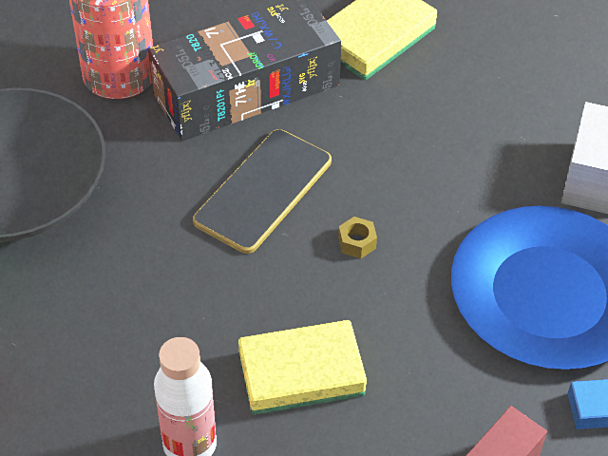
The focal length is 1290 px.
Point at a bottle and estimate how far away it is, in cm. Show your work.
Position in the image: (184, 400)
Endpoints: (156, 399), (212, 395)
Apparent size = sqrt((212 - 156)^2 + (399 - 395)^2) = 56 px
True size ≈ 4.3 cm
Depth = focal length * true size / apparent size = 1290 * 4.3 / 56 = 99.1 cm
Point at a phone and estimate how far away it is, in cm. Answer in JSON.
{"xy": [261, 191], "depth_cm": 122.8}
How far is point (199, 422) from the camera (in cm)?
100.6
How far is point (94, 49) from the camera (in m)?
1.25
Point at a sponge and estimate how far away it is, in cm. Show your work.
Position in the image: (301, 367)
Endpoints: (245, 376), (359, 357)
Apparent size = sqrt((359 - 245)^2 + (376 - 357)^2) = 116 px
True size ≈ 9.8 cm
Depth = focal length * true size / apparent size = 1290 * 9.8 / 116 = 109.0 cm
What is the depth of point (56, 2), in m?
1.40
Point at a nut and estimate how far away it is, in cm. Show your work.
Position in the image: (357, 245)
Endpoints: (338, 237), (376, 237)
Apparent size = 376 - 338 = 38 px
True size ≈ 3.5 cm
Depth = focal length * true size / apparent size = 1290 * 3.5 / 38 = 118.8 cm
